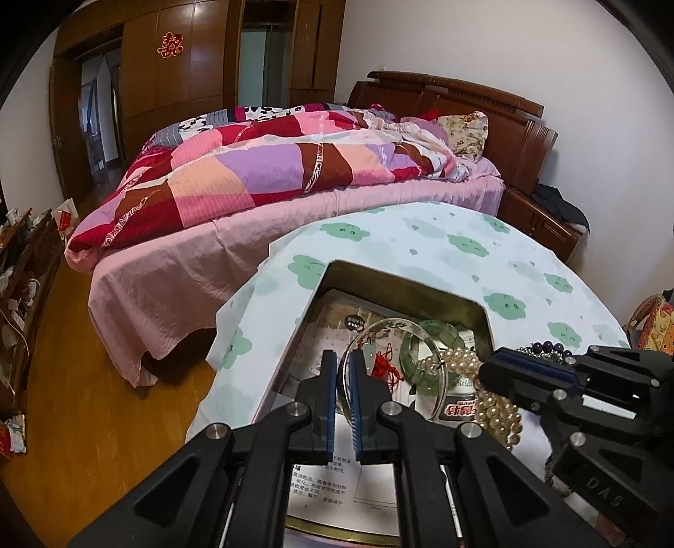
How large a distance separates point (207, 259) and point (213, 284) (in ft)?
0.25

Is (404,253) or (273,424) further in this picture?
(404,253)

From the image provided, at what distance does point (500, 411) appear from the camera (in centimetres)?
12.3

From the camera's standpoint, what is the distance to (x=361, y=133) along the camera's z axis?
1.02 m

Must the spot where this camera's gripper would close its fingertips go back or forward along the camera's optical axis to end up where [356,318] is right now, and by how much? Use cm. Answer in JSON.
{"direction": "forward", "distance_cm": 10.3}

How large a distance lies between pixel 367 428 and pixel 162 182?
0.83 metres

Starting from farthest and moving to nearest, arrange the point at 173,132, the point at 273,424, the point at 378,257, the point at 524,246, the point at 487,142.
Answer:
the point at 487,142, the point at 173,132, the point at 524,246, the point at 378,257, the point at 273,424

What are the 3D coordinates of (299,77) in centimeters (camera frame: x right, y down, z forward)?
(-48.4, -254.2, 229.7)

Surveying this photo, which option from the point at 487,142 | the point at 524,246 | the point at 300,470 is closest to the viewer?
the point at 300,470

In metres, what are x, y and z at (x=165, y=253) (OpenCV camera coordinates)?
(-0.436, -0.093, 0.538)

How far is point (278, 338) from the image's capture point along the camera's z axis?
0.21 meters

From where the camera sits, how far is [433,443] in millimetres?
61

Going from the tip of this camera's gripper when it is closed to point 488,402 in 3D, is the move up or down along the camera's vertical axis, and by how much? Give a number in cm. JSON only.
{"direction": "down", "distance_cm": 3.3}

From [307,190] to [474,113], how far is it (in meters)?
1.36

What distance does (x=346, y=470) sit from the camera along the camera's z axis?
5.34 inches

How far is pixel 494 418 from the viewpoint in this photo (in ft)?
0.41

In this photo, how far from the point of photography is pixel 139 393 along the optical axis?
2.207 ft

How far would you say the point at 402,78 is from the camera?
169.3 cm

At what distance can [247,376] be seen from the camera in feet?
0.60

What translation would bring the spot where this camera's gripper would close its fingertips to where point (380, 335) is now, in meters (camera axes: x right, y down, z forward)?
(0.035, 0.004, 0.089)

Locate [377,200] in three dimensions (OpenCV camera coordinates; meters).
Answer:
(0.130, -0.308, 0.849)

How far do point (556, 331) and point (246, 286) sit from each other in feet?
1.29

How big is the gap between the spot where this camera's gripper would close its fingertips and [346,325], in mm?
97

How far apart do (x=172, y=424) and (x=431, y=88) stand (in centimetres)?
261.8

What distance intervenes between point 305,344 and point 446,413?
12.6 centimetres

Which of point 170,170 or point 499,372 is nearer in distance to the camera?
point 499,372
